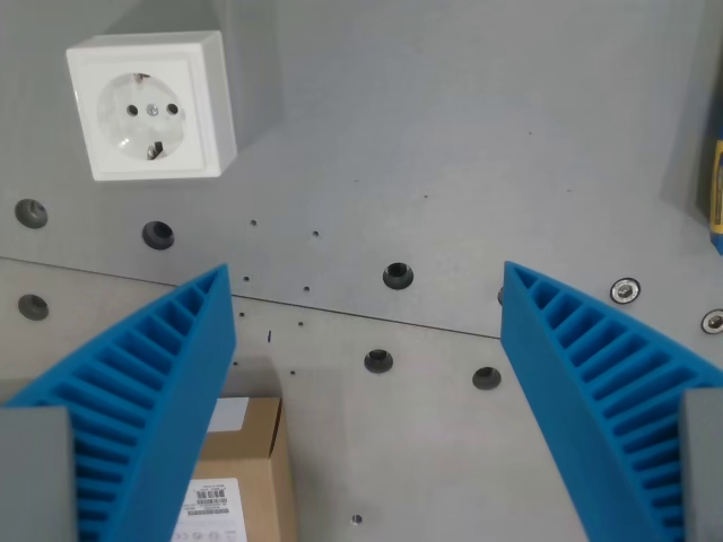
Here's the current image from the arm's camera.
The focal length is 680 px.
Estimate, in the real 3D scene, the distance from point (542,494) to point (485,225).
Around 20.8 centimeters, point to point.
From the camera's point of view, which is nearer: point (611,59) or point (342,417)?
That would be point (611,59).
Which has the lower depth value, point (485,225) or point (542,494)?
Point (485,225), I think.
